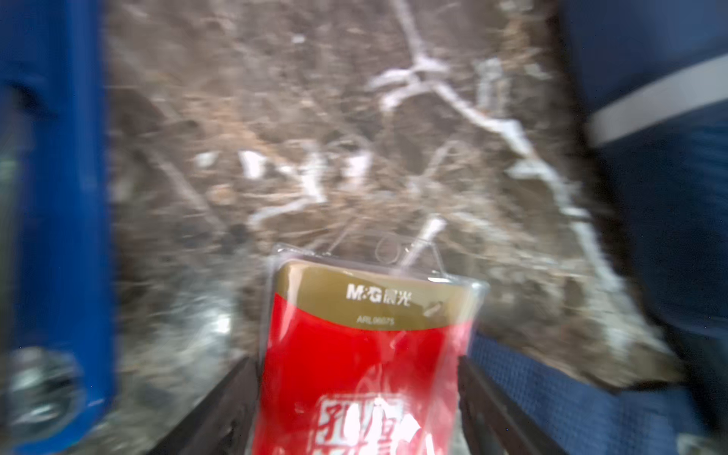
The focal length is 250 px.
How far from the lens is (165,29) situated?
0.091 metres

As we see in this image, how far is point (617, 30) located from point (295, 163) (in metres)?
0.119

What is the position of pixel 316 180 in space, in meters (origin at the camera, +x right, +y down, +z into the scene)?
(-0.015, -0.017, 0.099)

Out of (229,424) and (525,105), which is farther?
(525,105)

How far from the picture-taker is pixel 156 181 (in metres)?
0.092

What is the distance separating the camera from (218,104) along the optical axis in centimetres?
9.4

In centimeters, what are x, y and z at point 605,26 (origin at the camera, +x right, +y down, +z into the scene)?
(8.7, -6.5, 8.8)

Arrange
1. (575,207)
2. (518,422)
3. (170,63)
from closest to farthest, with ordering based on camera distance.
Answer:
(518,422) < (170,63) < (575,207)

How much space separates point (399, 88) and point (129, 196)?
0.108 meters

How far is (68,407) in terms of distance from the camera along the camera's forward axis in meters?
0.084

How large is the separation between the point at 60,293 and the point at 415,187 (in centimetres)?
12.8

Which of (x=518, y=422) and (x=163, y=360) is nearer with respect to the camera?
(x=518, y=422)

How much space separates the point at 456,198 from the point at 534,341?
7.1 cm

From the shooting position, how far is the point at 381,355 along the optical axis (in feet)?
0.294

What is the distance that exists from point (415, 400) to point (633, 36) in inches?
5.33

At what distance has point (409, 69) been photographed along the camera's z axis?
0.339 feet

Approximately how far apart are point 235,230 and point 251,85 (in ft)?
0.167

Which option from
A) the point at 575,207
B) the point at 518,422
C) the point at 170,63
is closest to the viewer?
the point at 518,422

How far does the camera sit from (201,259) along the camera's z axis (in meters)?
0.094

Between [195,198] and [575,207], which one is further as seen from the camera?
[575,207]

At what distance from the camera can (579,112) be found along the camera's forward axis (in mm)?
115

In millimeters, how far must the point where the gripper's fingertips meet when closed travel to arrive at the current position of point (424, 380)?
26

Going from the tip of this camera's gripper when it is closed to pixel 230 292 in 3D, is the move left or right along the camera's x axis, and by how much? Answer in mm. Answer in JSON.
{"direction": "left", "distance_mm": 46}

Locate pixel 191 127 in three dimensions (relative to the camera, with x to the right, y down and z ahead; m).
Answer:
(-0.059, -0.034, 0.093)

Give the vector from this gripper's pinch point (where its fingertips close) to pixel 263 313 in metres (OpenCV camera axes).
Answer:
(-0.034, -0.020, 0.004)

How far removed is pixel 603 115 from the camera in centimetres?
9.2

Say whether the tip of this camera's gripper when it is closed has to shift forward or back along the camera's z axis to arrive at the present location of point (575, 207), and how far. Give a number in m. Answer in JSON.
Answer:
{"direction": "forward", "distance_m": 0.022}
